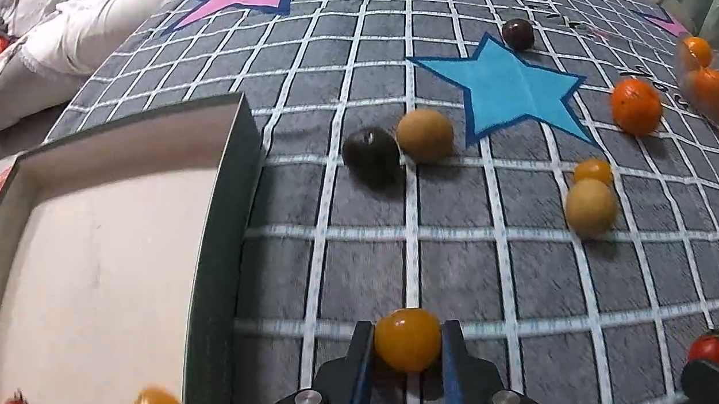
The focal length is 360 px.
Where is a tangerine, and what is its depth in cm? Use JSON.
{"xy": [636, 107], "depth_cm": 17.9}
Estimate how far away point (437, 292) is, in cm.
13.9
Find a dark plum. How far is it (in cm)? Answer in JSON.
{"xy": [372, 153], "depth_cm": 15.3}
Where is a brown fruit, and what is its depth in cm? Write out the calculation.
Location: (425, 135)
Edge pixels: (395, 136), (454, 136)
Apparent size = 454 - 395 = 59 px
True size ≈ 2.8 cm
Depth = focal length × true size / apparent size = 360 × 2.8 / 59 = 17.1 cm
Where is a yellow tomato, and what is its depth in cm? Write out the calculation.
Location: (408, 339)
Edge pixels: (408, 307), (408, 373)
Apparent size = 373 - 307 = 66 px
True size ≈ 2.2 cm
Depth = focal length × true size / apparent size = 360 × 2.2 / 66 = 12.0 cm
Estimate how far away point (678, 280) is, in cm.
14.6
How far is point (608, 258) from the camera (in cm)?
15.1
